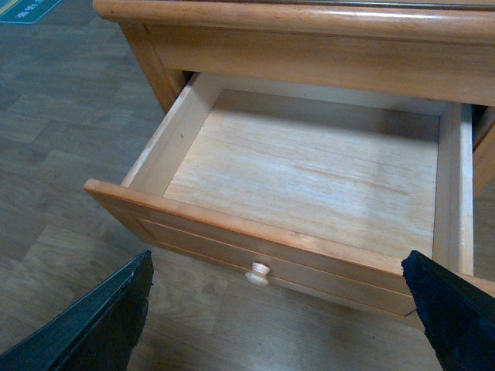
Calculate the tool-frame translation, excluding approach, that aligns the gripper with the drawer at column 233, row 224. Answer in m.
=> Left: 0.021 meters, down: 0.088 meters
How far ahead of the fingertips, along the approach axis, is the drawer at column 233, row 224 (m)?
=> Roughly 0.137 meters
